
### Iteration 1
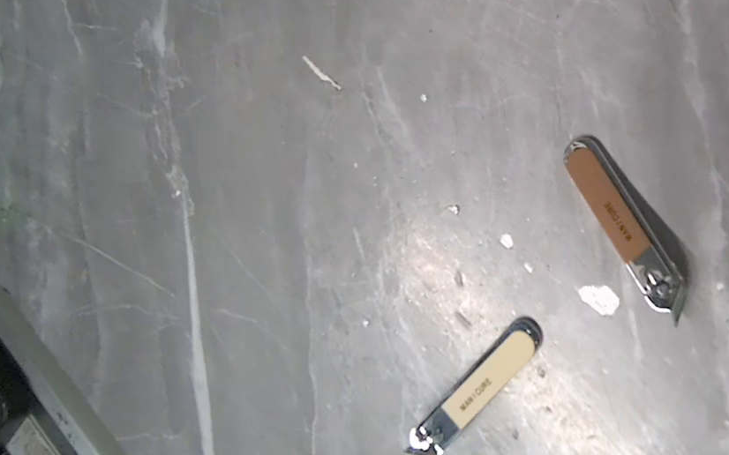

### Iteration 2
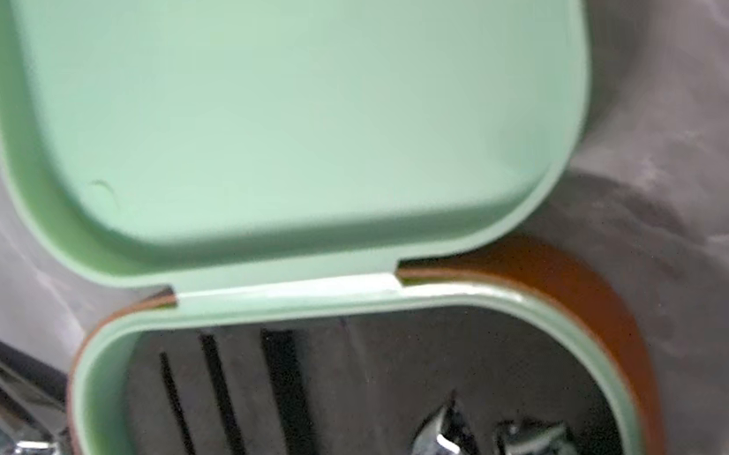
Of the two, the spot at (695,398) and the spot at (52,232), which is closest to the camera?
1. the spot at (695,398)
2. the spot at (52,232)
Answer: 1
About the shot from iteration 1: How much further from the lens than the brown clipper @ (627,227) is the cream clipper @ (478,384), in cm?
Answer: 3.1 cm
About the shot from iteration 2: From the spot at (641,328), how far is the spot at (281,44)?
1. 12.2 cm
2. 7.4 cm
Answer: 2
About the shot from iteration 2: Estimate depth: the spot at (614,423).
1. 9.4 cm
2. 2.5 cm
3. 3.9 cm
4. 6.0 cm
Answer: 1
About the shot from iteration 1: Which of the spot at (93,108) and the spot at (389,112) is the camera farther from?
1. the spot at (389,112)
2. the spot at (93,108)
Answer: 2
